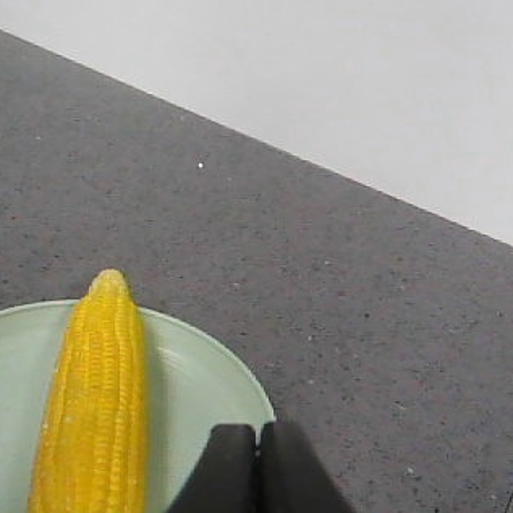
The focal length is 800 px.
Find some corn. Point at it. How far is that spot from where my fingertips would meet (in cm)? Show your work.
Where the fingertips would meet: at (265, 476), depth ≈ 12.0 cm
Corn: at (86, 505), depth ≈ 33.8 cm
Forward = object depth − fingertip depth = 33.8 − 12.0 = 21.8 cm
Right of the fingertips ≈ -7.5 cm
Down from the fingertips ≈ 6.7 cm
Straight-line distance = √(forward² + right² + down²) = √(21.8² + (-7.5)² + 6.7²) = 24.0 cm
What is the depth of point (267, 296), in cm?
55.8
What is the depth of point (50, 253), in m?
0.55
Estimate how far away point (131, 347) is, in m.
0.41
